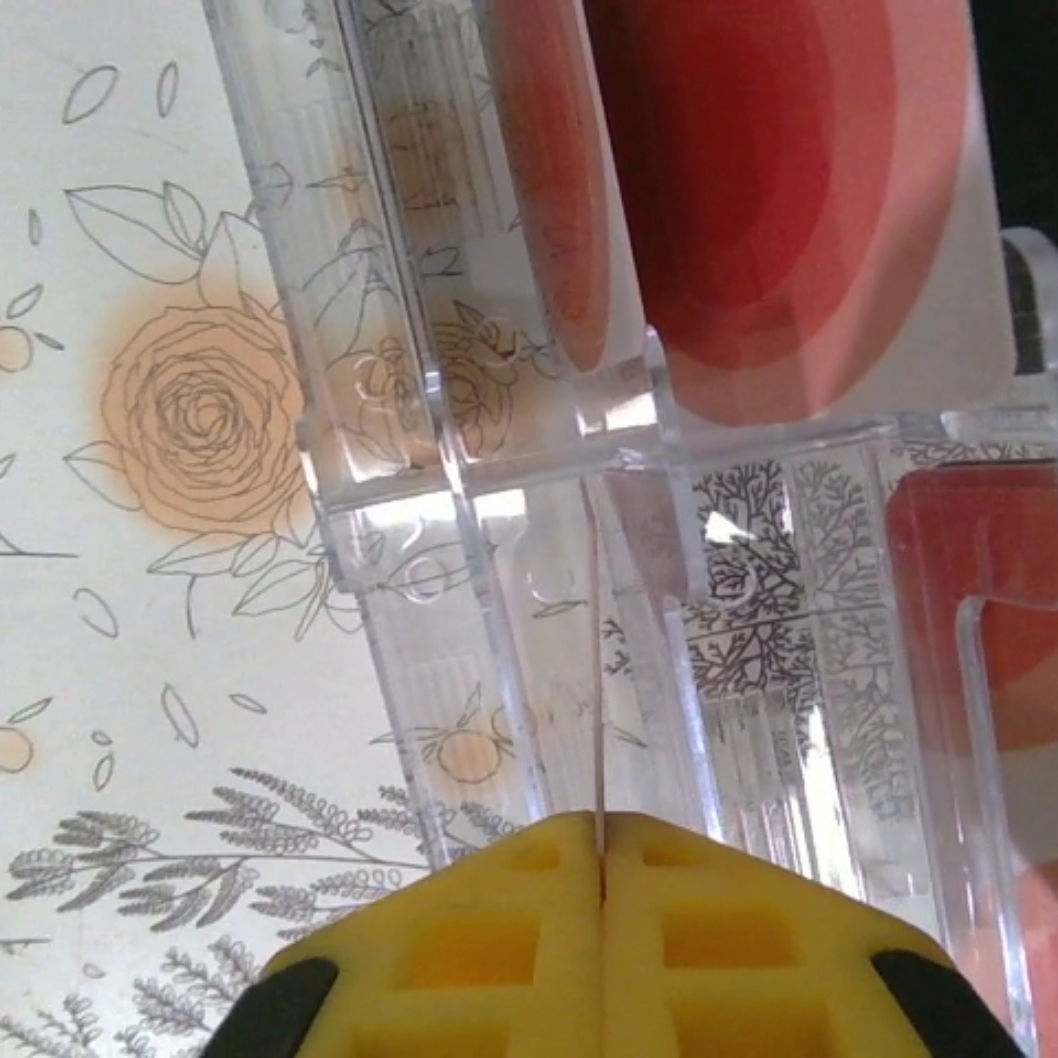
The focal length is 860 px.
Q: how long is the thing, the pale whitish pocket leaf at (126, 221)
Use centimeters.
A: 1.9
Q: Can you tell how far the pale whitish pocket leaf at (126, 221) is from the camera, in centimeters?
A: 14.8
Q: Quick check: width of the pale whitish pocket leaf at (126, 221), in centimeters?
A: 1.3
